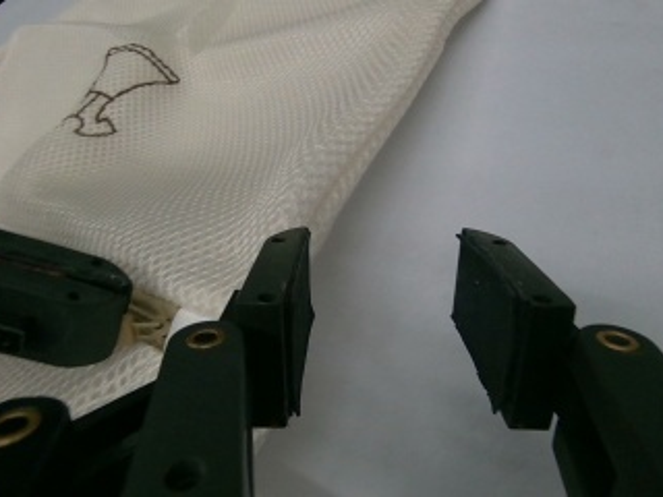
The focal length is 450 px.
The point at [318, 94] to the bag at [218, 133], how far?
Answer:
Roughly 2.3 inches
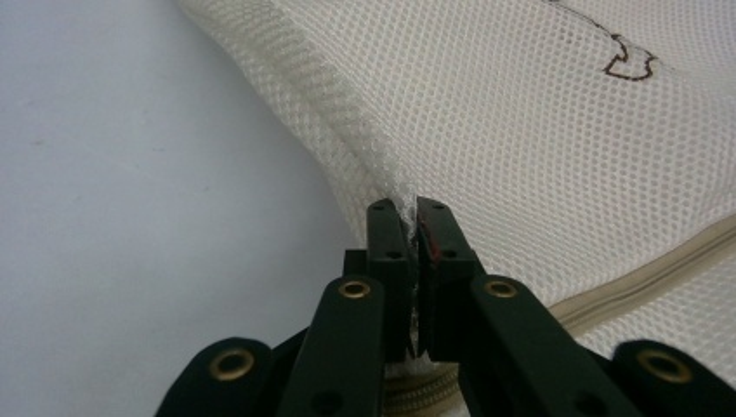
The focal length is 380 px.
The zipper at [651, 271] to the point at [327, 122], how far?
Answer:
Roughly 5.7 inches
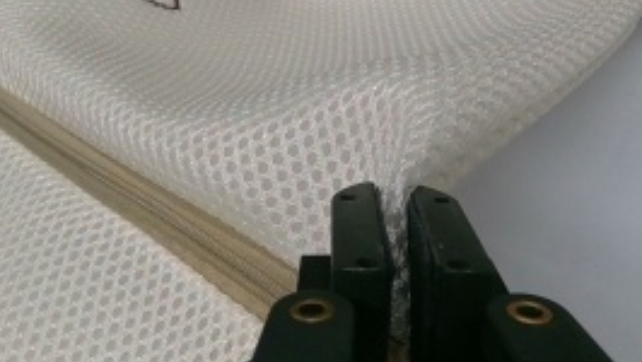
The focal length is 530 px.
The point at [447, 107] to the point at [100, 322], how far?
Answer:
Roughly 4.4 inches
